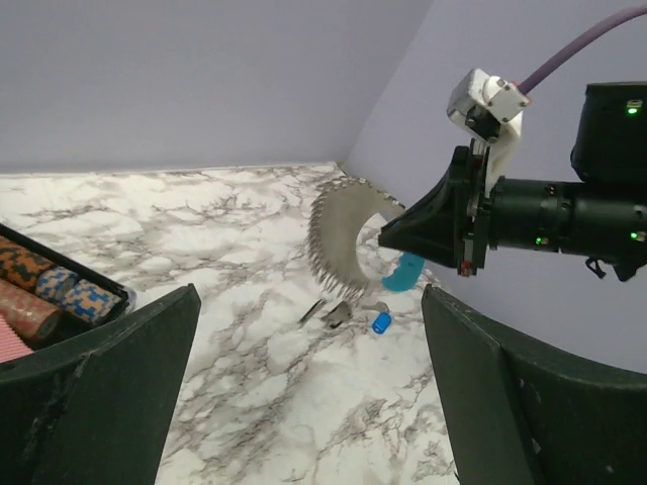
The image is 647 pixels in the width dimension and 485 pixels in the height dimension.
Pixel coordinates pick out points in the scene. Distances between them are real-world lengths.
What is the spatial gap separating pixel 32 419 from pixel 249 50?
2.117 feet

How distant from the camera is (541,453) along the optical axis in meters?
0.07

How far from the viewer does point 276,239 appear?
676 millimetres

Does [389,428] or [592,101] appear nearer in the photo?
[592,101]

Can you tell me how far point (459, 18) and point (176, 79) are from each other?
51.9 centimetres

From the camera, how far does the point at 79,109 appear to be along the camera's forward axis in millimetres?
533

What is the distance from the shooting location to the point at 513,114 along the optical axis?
0.25 m

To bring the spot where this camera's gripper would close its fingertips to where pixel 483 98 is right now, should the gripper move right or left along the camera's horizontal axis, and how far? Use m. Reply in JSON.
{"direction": "right", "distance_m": 0.108}

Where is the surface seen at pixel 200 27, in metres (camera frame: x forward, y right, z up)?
(0.543, -0.174, 0.304)

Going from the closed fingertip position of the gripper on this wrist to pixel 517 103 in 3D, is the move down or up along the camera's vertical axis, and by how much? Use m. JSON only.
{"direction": "up", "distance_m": 0.111}

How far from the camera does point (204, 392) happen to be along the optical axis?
44.6 cm

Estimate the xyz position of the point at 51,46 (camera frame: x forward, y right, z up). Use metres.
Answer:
(0.462, -0.324, 0.236)

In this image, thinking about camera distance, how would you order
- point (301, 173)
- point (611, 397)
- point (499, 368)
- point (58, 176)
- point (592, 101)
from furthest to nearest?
point (301, 173) > point (58, 176) > point (592, 101) > point (499, 368) > point (611, 397)

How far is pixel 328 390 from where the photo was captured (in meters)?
0.52

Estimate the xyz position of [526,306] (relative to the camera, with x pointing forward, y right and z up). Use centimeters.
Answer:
(72.3, 36.8, -10.9)

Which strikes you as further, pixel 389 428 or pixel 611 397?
pixel 389 428

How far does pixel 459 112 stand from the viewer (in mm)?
262

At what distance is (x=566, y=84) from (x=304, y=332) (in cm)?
56.3

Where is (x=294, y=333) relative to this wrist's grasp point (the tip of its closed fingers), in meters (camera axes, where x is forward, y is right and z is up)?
(0.407, -0.038, -0.103)

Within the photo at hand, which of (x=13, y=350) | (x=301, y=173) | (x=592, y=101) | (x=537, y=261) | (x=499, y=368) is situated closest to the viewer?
(x=499, y=368)

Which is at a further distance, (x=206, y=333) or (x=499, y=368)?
(x=206, y=333)

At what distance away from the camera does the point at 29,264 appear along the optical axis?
0.41 metres

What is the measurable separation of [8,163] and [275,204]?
39.9 cm

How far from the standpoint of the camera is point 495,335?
97 millimetres

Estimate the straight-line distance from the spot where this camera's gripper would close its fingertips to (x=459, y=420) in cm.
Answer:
6.6

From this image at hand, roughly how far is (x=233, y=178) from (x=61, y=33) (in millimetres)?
338

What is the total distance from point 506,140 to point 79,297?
429 millimetres
